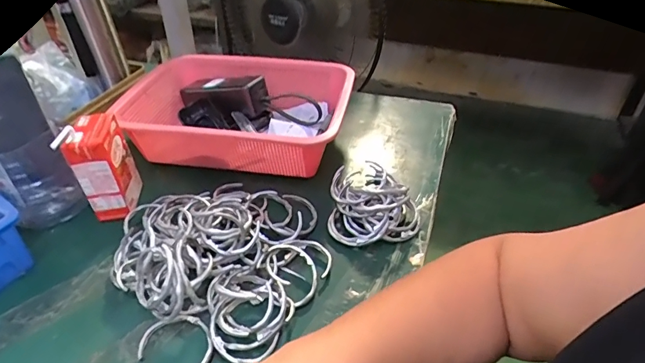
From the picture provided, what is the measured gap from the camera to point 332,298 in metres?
0.41

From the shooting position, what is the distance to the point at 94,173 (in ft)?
1.49

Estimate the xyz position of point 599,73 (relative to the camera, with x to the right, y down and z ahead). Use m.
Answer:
(1.212, -0.474, 1.849)

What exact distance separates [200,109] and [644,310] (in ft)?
1.80

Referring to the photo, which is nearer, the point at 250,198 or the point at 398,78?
the point at 250,198

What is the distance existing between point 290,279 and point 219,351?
9.9cm

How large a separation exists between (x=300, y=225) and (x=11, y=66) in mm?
345

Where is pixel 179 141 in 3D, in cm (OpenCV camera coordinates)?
(-17.5, -4.9, 51.6)

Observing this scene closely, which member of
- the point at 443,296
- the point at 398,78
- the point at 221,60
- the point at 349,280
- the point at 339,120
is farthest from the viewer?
the point at 398,78

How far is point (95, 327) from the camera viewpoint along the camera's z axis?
1.271ft

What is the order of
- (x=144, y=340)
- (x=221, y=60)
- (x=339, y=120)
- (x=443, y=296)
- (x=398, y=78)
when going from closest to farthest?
(x=443, y=296) → (x=144, y=340) → (x=339, y=120) → (x=221, y=60) → (x=398, y=78)

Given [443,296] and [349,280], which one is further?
[349,280]

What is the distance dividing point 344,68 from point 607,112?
206.1 centimetres

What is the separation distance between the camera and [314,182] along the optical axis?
21.20 inches

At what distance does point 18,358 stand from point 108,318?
0.242 feet

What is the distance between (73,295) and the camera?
414mm

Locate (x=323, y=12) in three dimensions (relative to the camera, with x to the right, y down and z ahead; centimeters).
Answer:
(0.3, -30.9, 77.3)

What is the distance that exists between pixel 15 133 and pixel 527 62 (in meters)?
1.85

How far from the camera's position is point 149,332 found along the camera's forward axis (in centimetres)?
38.1

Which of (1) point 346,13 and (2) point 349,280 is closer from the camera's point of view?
(2) point 349,280

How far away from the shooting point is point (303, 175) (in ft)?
1.74

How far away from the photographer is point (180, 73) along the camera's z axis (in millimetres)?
643

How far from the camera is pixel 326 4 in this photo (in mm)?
761
